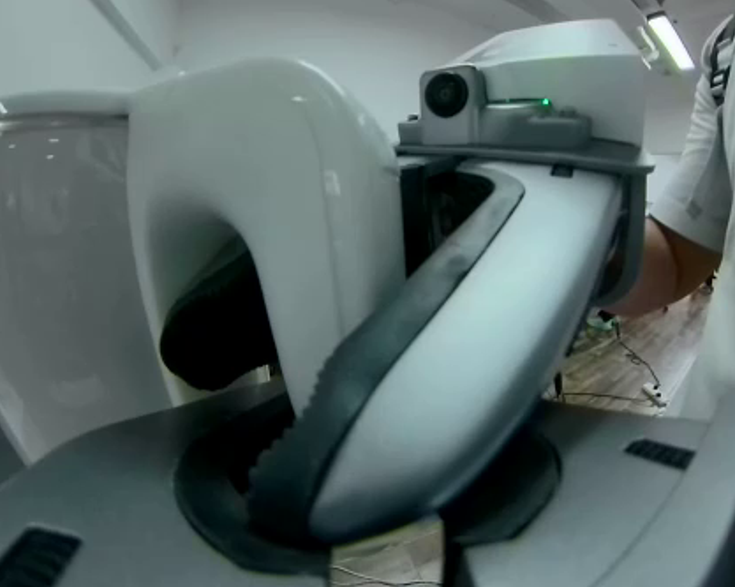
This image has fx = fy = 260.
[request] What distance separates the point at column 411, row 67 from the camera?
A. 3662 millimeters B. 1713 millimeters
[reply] B
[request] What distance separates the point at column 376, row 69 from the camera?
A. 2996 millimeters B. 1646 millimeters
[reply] B
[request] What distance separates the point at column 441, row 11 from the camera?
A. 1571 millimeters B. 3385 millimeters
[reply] A
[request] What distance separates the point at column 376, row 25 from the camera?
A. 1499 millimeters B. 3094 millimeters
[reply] A
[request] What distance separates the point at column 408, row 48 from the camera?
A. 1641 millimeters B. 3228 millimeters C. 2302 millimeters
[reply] A
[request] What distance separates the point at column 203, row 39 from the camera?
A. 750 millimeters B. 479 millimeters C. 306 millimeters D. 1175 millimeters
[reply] D
